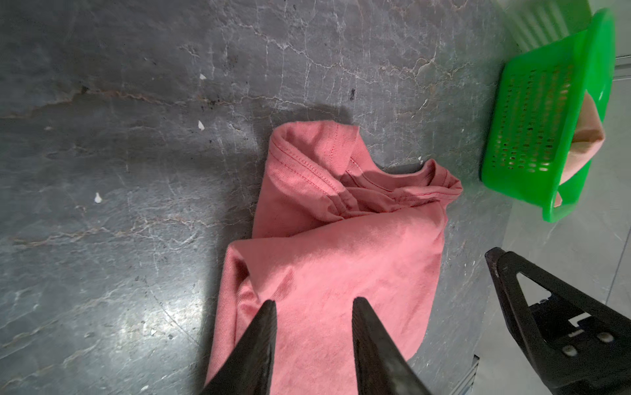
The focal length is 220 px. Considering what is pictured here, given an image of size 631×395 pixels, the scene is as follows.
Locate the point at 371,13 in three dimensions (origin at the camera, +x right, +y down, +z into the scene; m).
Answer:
(0.046, -0.133, 0.179)

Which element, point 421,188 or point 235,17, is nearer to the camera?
point 235,17

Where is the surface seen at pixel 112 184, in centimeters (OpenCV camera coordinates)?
(-9.9, -0.2, 10.8)

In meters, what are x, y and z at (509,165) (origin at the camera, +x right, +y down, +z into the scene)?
(0.295, -0.033, 0.334)

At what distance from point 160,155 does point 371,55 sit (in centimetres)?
17.3

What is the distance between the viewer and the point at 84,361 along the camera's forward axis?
0.376 ft

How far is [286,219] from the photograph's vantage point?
0.154 meters

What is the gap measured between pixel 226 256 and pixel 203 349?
0.070 meters

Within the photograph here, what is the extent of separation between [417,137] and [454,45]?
11.4 centimetres

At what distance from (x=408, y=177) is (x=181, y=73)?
21.5 cm

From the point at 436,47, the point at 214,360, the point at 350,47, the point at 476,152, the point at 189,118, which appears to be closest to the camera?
the point at 189,118

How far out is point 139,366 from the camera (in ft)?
0.426

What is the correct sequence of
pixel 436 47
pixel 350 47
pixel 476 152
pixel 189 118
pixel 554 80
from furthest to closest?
pixel 476 152
pixel 554 80
pixel 436 47
pixel 350 47
pixel 189 118

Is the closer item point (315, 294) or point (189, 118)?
point (189, 118)

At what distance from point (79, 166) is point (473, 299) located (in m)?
0.657

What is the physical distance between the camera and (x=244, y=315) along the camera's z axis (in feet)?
0.453

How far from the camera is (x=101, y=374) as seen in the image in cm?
12.0

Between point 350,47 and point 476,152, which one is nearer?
point 350,47

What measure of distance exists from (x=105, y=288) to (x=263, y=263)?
80 mm

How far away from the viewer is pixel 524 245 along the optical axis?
0.578m

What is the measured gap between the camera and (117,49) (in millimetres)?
100

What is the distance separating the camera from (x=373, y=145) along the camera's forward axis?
21.0 centimetres

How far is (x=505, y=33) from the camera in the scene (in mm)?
336
